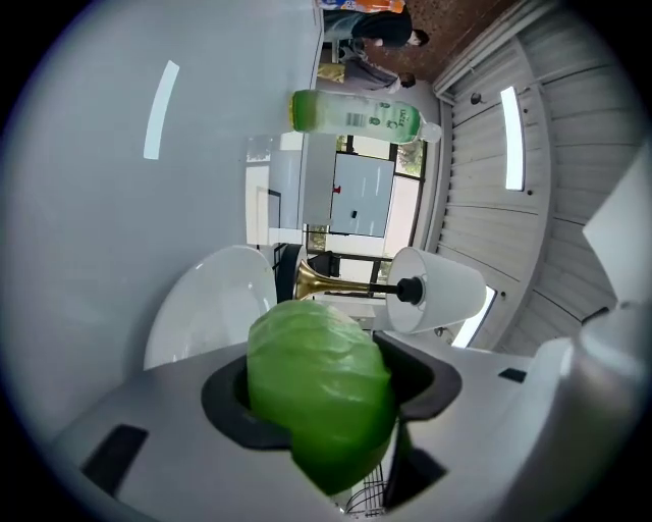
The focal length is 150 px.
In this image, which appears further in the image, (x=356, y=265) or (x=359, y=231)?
(x=356, y=265)

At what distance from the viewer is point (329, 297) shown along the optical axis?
10.644ft

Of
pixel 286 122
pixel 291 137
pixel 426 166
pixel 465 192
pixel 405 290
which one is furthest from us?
pixel 426 166

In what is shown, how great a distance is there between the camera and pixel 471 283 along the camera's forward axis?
0.709 ft

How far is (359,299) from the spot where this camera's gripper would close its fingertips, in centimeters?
332.2

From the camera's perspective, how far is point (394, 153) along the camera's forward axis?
240.6cm

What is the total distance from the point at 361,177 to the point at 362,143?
3.598ft

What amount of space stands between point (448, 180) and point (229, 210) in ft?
10.970

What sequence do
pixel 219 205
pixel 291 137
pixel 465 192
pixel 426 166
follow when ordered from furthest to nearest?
pixel 426 166
pixel 465 192
pixel 291 137
pixel 219 205

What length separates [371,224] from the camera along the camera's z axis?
229.5 centimetres

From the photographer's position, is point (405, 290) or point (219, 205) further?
point (405, 290)

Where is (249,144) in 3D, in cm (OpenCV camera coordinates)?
(-6.9, -10.1, 10.6)

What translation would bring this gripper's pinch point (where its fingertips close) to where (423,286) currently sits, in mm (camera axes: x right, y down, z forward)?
(149, -10, 120)

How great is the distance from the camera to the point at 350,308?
2892 mm

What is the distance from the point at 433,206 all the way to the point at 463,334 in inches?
86.73

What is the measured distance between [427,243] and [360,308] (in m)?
1.816

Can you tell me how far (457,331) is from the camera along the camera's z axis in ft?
5.833

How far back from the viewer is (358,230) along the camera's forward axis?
7.657 feet

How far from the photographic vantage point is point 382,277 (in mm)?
3284

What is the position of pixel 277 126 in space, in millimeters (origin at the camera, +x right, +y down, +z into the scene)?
(-59, -156, 141)

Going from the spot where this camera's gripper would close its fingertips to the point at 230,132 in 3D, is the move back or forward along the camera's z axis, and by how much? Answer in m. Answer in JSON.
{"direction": "back", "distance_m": 0.028}

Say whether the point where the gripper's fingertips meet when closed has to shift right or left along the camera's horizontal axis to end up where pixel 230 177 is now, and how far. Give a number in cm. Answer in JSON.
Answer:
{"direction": "left", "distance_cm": 8.2}

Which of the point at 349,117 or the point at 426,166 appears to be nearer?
the point at 349,117

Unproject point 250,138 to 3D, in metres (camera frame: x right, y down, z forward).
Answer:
(-0.068, -0.107, 0.104)

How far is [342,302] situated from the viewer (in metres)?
3.079

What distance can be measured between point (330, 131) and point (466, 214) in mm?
2736

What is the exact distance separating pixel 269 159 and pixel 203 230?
11.3 cm
